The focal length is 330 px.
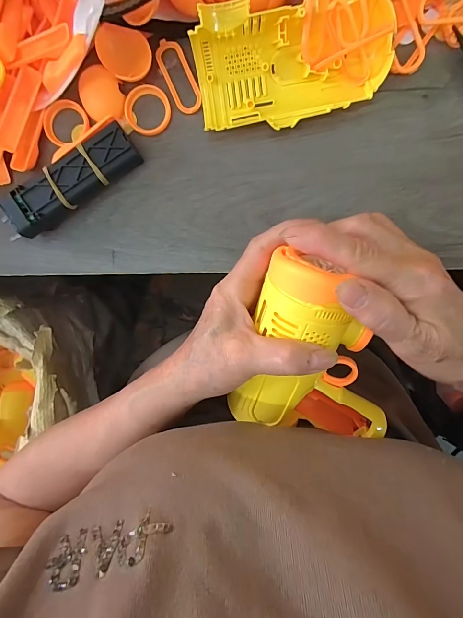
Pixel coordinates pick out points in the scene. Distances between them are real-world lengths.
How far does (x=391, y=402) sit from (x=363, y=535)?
0.513 ft

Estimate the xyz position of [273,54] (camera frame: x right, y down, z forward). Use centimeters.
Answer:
(3.1, -18.5, 24.1)

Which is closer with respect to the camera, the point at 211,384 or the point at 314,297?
the point at 314,297

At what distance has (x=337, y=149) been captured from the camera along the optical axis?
25.4cm

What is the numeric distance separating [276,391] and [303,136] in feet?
0.629

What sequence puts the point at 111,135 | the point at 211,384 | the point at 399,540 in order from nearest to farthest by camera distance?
the point at 399,540 → the point at 211,384 → the point at 111,135

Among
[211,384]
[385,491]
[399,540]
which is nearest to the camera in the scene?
[399,540]

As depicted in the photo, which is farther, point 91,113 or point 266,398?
point 91,113

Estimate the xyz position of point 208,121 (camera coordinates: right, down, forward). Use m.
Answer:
(-0.018, -0.144, 0.253)

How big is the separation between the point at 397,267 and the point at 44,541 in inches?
8.62

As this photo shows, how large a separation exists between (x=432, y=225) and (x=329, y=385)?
0.147 meters

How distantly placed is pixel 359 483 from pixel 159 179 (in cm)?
24.6

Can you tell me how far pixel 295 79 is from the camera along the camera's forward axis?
0.248 meters

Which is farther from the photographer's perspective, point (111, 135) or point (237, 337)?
point (111, 135)

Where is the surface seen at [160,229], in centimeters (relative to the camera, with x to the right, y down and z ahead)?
(-5.7, -6.4, 26.8)

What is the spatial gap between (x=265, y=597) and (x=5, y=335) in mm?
302

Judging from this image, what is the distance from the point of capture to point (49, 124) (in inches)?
10.30

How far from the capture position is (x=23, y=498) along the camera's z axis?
0.786 ft

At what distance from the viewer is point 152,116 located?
25.8 cm

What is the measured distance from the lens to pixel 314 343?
193 millimetres

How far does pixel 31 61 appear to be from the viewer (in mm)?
245

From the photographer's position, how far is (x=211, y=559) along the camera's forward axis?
0.461ft

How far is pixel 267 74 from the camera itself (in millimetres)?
247
